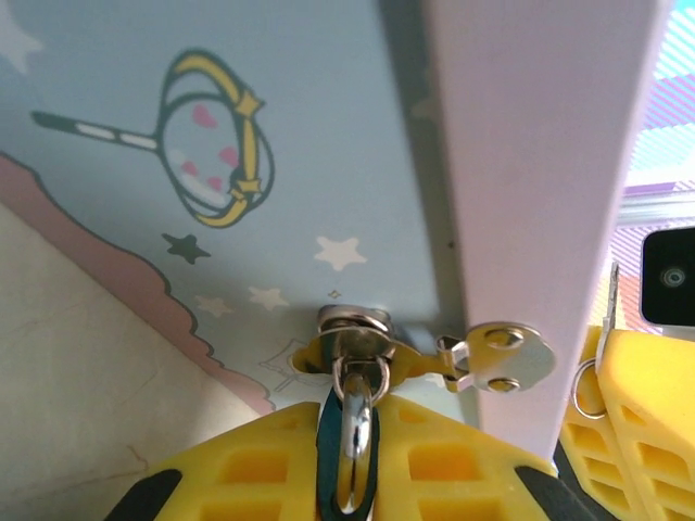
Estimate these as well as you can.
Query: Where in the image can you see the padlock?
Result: (353, 402)
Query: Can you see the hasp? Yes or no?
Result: yes
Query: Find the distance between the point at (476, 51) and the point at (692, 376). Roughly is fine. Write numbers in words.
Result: four inches
